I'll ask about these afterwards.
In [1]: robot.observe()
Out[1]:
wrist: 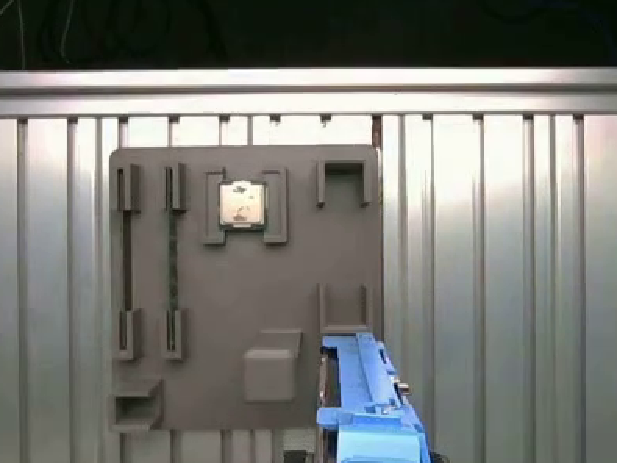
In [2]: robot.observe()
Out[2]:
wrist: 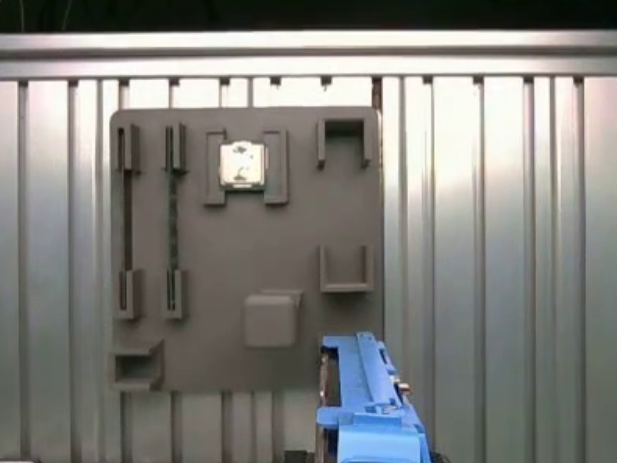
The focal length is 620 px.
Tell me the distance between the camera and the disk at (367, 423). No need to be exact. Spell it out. fourteen centimetres
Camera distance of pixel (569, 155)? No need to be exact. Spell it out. forty-eight centimetres
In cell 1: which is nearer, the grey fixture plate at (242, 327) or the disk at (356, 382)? the disk
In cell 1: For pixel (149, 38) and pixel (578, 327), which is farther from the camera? pixel (149, 38)
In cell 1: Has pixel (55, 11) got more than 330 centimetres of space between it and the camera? nope
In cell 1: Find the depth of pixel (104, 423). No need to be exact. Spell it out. forty-eight centimetres
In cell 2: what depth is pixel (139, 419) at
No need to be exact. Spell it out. forty-eight centimetres
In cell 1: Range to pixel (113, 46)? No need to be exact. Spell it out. one hundred thirty-two centimetres
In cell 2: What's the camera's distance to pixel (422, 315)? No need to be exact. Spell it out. forty-eight centimetres
